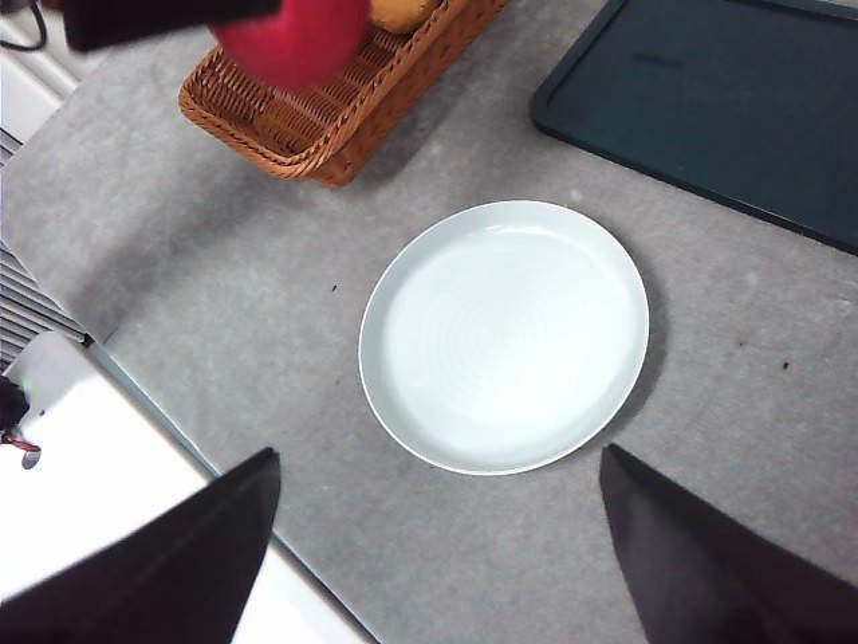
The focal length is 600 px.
Input: A puck slides from the tomato near (296, 32) horizontally toward the left border of the image. Will it go over the image's central vertical line?
Output: no
Input: The tomato near (296, 32) would vanish from the frame earliest under a pan in which direction, right or left?
Output: right
